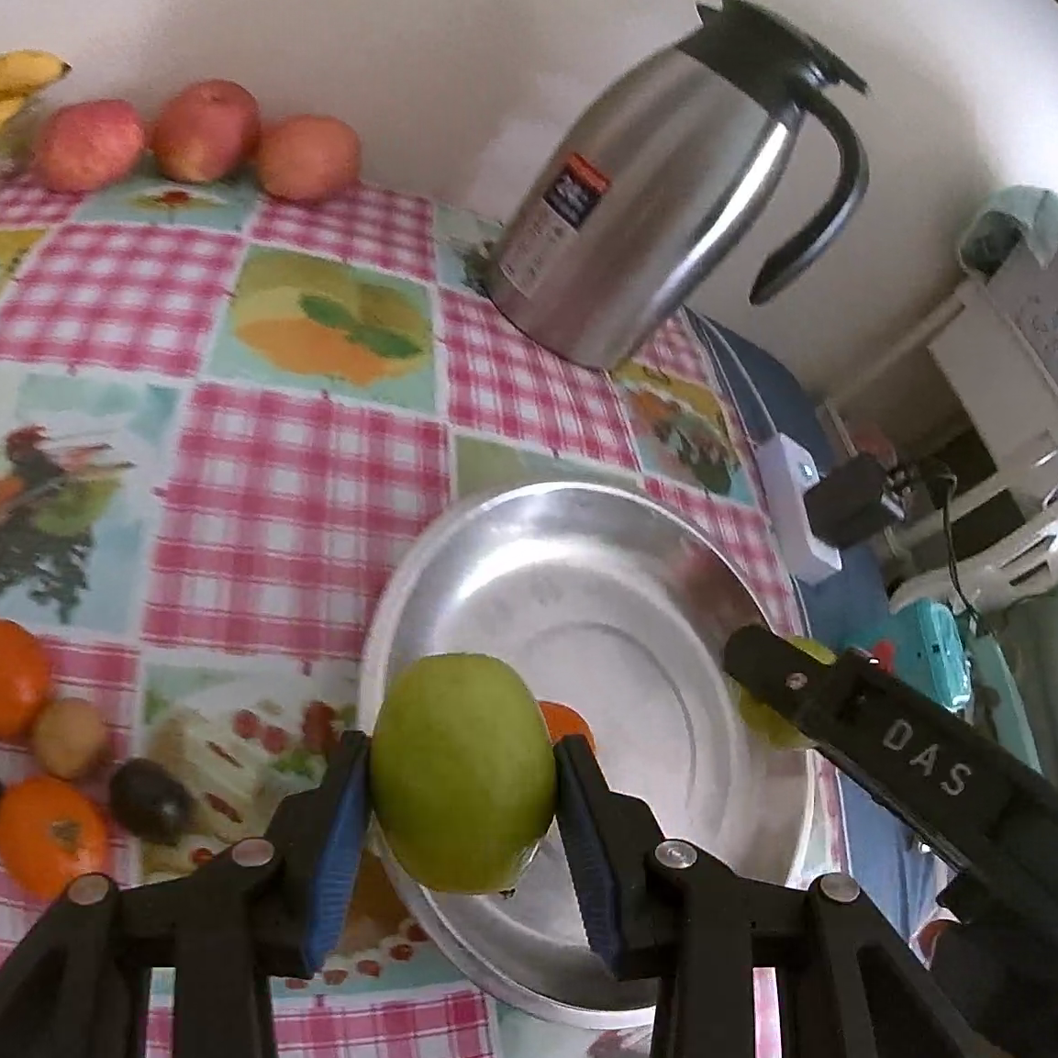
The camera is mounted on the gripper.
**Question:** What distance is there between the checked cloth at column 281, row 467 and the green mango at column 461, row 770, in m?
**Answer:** About 0.170 meters.

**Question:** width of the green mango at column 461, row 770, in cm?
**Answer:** 3.5 centimeters or so.

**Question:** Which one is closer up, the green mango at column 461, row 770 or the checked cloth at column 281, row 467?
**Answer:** The green mango is the nearer one.

